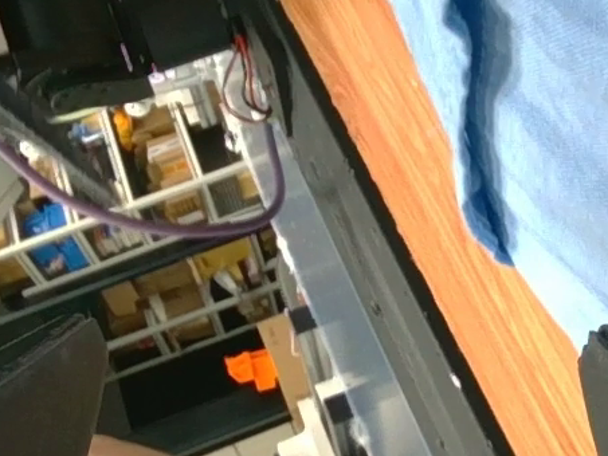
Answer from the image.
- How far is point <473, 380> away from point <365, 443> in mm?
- Approximately 565 mm
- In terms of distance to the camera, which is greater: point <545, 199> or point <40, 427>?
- Point <545, 199>
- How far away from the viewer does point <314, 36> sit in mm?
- Approximately 381 mm
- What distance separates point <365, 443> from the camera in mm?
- Approximately 872 mm
